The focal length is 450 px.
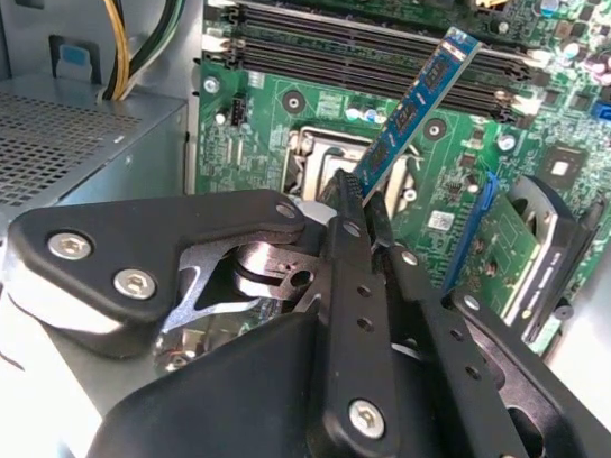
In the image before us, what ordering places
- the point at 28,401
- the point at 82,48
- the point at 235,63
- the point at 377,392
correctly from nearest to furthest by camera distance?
the point at 377,392
the point at 28,401
the point at 235,63
the point at 82,48

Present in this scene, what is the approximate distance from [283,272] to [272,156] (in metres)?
0.143

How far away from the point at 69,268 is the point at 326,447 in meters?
0.048

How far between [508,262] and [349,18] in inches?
5.11

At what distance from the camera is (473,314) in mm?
115

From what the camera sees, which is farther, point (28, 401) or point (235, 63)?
point (235, 63)

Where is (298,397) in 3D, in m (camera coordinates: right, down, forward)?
(-0.001, 0.028, 0.073)

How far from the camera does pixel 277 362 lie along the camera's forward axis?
0.256ft

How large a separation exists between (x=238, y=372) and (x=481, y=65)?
0.194 meters

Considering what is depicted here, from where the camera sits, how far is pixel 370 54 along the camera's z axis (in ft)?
0.698

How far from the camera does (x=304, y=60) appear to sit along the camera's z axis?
21.8cm

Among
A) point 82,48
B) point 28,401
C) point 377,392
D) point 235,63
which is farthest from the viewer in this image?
point 82,48

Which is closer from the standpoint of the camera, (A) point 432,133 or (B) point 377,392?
(B) point 377,392

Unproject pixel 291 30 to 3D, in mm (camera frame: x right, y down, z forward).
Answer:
(-6, -93, 209)

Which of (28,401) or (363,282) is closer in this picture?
(363,282)

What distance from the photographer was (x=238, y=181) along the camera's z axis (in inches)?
10.19

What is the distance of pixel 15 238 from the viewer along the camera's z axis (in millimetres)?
73

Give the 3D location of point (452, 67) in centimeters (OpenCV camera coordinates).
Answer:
(4.6, -5.1, 13.9)

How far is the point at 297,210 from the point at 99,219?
53mm

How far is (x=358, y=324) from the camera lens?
0.088 meters

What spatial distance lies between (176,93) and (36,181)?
0.382ft

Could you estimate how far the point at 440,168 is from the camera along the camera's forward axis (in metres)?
0.242

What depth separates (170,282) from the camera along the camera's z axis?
7.9 centimetres
